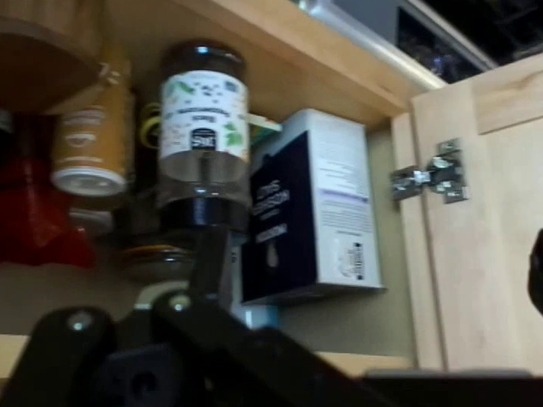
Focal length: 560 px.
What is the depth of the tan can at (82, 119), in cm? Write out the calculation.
True size ≈ 4.6 cm
Endpoints: (58, 119), (125, 119)
Size in the image = 125 − 58 = 67 px
Distance from the camera = focal length × true size ÷ size in the image = 560 × 4.6 ÷ 67 = 38.4 cm
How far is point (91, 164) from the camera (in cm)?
37.8
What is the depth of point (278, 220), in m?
0.533
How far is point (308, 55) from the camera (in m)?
0.440
